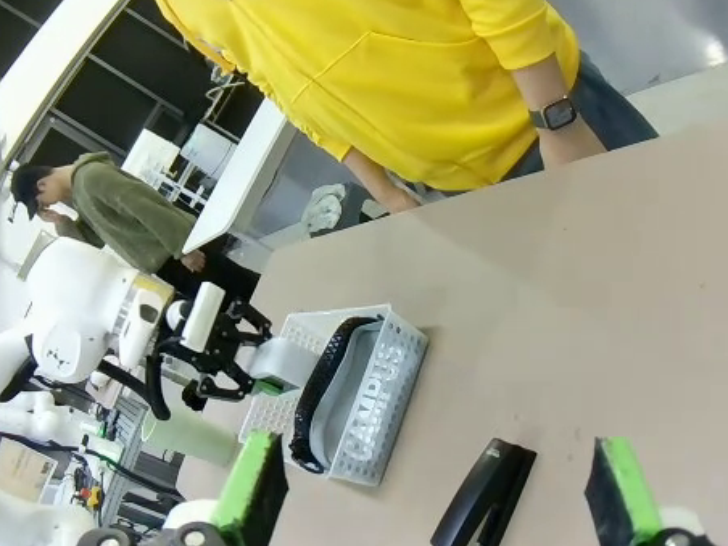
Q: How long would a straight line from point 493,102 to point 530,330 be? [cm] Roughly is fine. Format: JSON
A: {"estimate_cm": 33}
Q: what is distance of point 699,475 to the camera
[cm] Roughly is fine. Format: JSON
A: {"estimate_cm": 36}
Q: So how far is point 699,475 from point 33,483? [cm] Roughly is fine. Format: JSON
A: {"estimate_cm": 312}
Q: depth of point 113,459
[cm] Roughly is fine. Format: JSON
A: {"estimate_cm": 229}
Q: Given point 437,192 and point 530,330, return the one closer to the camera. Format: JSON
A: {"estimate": "point 530,330"}
